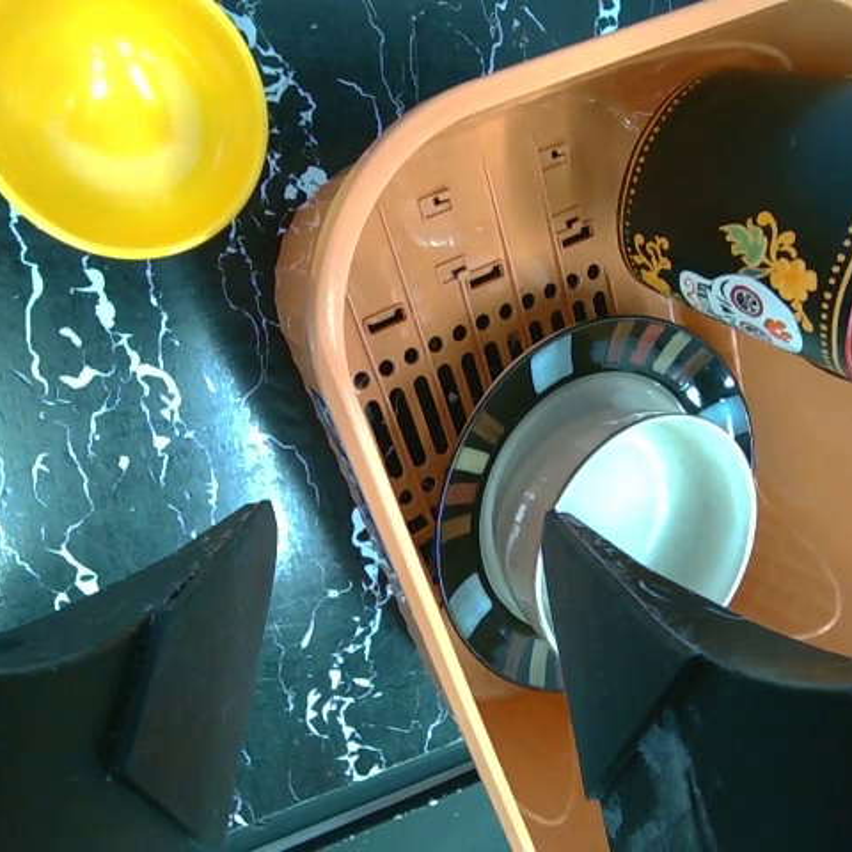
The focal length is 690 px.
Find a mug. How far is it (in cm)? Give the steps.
Location: (771, 185)
Edges: (788, 351), (813, 79)
Apparent size = √((813 − 788)² + (351 − 79)²) = 273 px
True size ≈ 10.3 cm
Distance = focal length × true size ÷ apparent size = 690 × 10.3 ÷ 273 = 26.0 cm
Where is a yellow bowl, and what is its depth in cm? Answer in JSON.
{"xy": [118, 123], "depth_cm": 29.2}
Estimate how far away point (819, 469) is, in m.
0.41
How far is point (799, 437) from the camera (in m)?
0.41
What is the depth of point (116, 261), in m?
0.33
